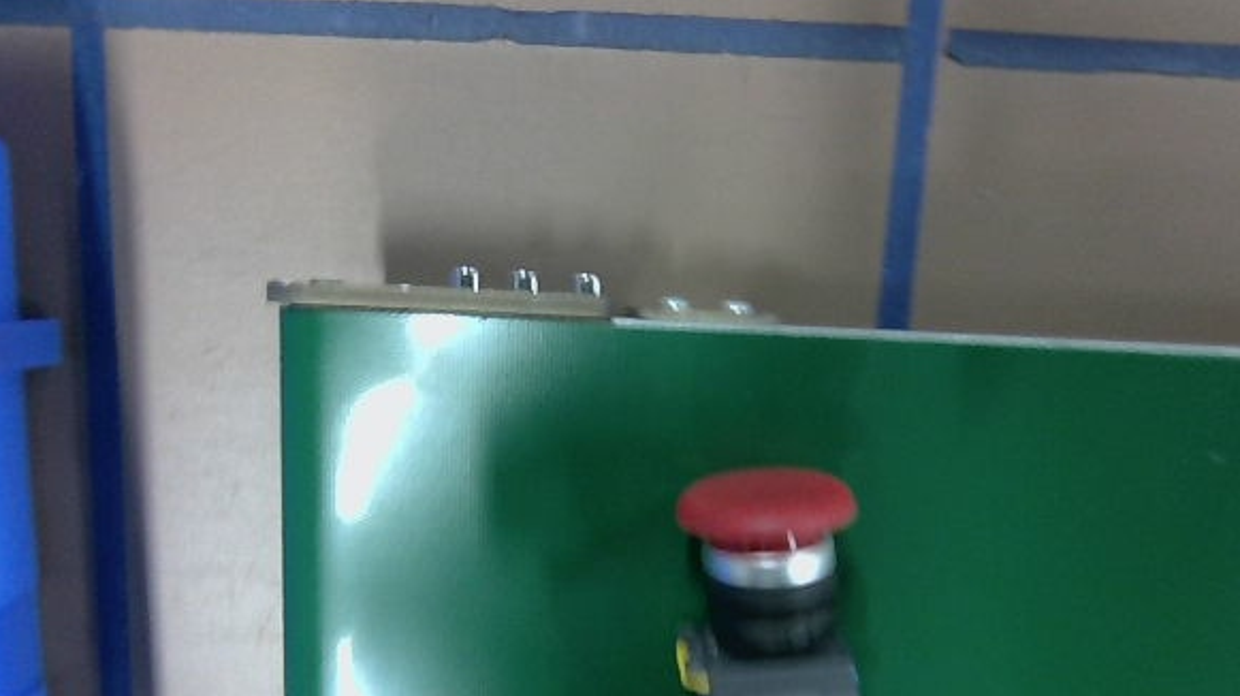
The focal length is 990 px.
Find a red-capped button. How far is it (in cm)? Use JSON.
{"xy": [760, 507], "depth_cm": 23.2}
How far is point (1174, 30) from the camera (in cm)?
28.6
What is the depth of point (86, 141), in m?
0.293
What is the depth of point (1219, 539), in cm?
24.3
